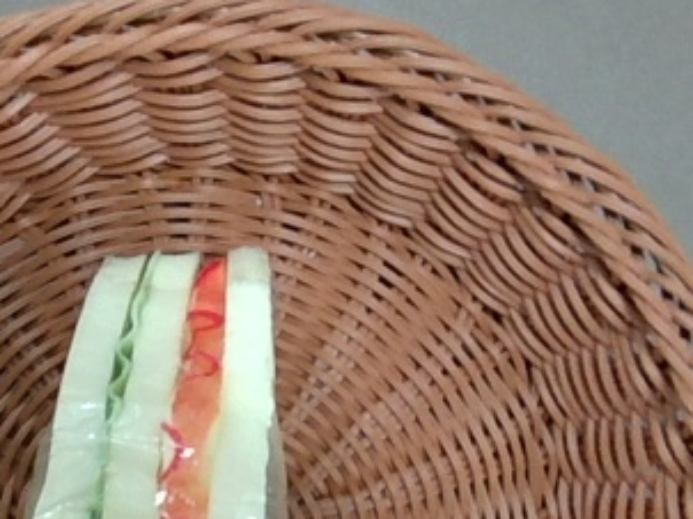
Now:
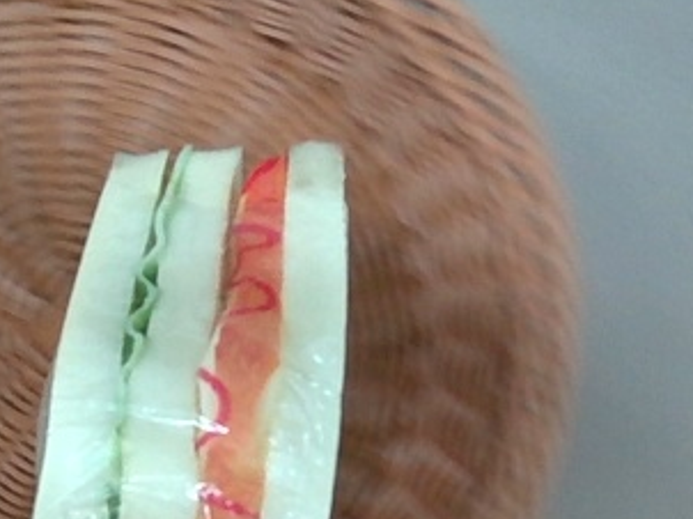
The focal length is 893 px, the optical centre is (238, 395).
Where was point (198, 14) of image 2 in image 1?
[419, 260]
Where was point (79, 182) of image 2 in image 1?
hidden
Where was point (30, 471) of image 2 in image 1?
out of view
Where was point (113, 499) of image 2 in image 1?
moved
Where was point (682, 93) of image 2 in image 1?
out of view
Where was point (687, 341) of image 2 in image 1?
out of view
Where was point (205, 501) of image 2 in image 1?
moved
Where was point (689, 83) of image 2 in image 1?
out of view
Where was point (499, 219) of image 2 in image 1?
out of view
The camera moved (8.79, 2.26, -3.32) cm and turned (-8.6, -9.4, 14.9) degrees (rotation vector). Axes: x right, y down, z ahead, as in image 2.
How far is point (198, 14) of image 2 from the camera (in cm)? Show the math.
In image 1: (419, 260)
Lens distortion: small
Corrected for the turn = (419, 260) rotated by (8.6, 9.4, -14.9) degrees = (524, 44)
Disparity in x = 524 - 198 = 326 px
Pixels from centre = 524 - 238 = 286 px
Depth = (focal length × move right - pixels from centre × move ahead) / disparity = (893 × 8.79 - 286 × (-3.32)) / 326 = (7849.47 - (-949.52)) / 326 = 8798.99 / 326 = 27.0 cm
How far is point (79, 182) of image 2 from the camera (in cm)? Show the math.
In image 1: hidden, so can't triangulate
Estimated depth ≈ 29.0 cm
